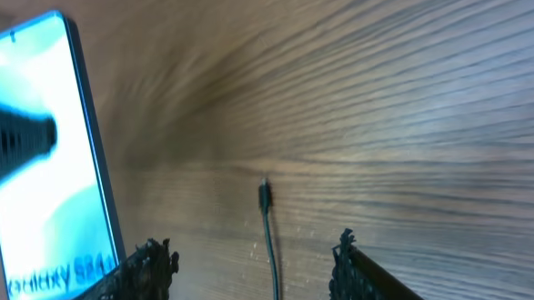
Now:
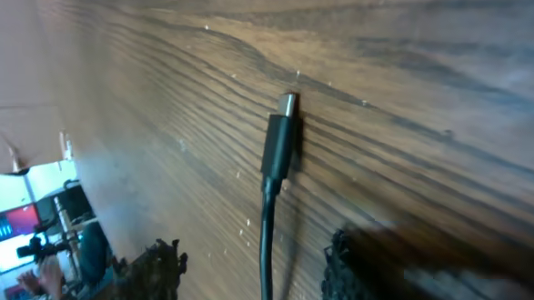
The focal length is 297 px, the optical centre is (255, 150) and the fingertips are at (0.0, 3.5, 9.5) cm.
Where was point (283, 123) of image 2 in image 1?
[264, 187]
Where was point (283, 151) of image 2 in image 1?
[265, 197]
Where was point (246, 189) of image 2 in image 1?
[251, 228]
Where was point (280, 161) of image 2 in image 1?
[265, 200]
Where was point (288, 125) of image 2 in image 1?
[266, 188]
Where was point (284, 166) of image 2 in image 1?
[267, 202]
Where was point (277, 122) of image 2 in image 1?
[261, 188]
